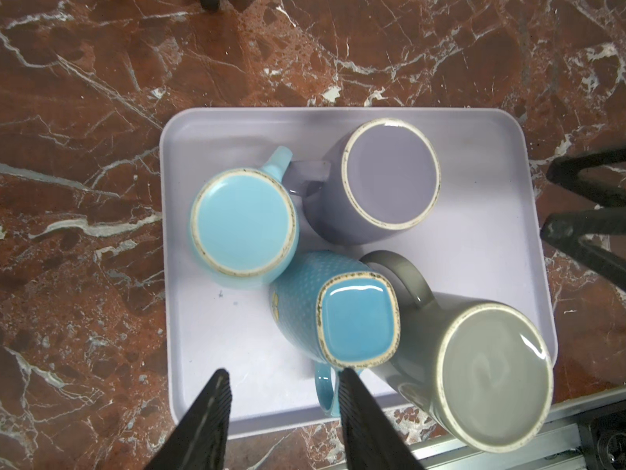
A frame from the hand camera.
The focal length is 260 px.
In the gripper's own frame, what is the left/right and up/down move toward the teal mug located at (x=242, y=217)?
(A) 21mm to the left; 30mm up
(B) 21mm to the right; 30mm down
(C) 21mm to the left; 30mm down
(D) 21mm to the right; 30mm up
A
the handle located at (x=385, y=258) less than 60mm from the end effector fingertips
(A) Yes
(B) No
B
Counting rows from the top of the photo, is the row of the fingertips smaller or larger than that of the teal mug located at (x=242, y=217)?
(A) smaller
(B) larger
B
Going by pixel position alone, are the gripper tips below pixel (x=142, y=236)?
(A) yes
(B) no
A
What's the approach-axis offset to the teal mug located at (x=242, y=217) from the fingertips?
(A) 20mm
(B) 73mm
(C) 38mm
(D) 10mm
B
